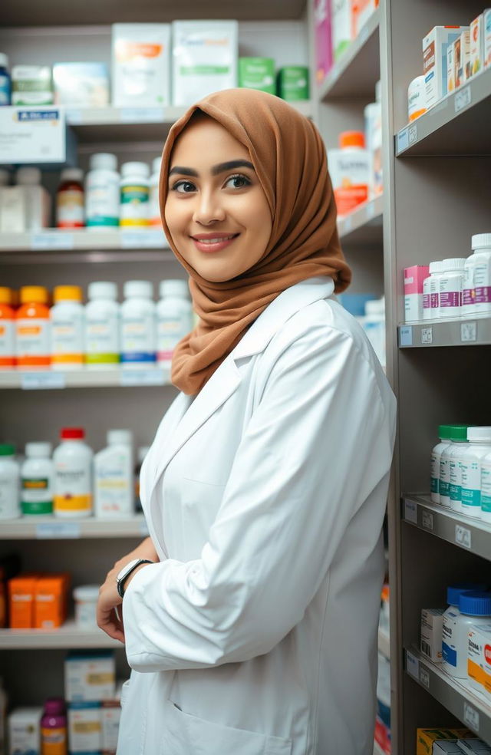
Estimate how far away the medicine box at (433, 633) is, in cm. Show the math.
Opposite edges: (433, 609), (431, 662)
Physical size ≈ 10.2 cm
Size in pixels = √((433 − 431)² + (662 − 609)²) = 53 px
Focal length ≈ 710 px
Depth = focal length × physical size / size in pixels = 710 × 10.2 / 53 = 136.6 cm
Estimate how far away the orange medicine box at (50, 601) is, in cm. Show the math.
Opposite edges: (52, 574), (50, 629)
Physical size ≈ 18.4 cm
Size in pixels = √((52 − 50)² + (629 − 574)²) = 55 px
Depth = focal length × physical size / size in pixels = 710 × 18.4 / 55 = 237.5 cm
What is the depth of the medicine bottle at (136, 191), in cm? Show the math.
Opposite edges: (135, 161), (134, 228)
Physical size ≈ 22.6 cm
Size in pixels = √((135 − 134)² + (228 − 161)²) = 67 px
Depth = focal length × physical size / size in pixels = 710 × 22.6 / 67 = 239.5 cm
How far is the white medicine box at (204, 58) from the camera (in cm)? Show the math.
Opposite edges: (189, 20), (189, 106)
Physical size ≈ 29.2 cm
Size in pixels = 106 − 20 = 86 px
Depth = focal length × physical size / size in pixels = 710 × 29.2 / 86 = 241.1 cm
